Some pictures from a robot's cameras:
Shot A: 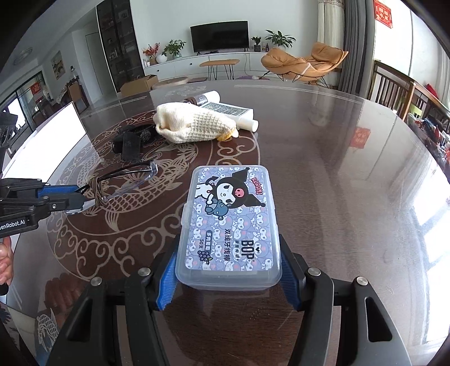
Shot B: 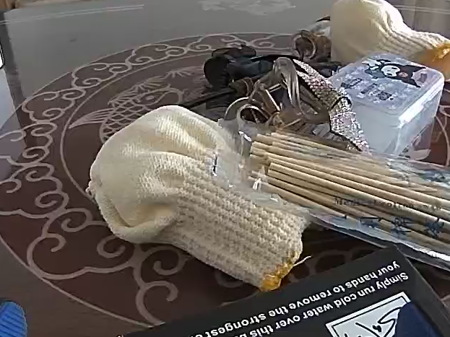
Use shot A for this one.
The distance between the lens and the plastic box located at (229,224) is 10 cm.
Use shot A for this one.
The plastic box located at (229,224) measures 6 cm across.
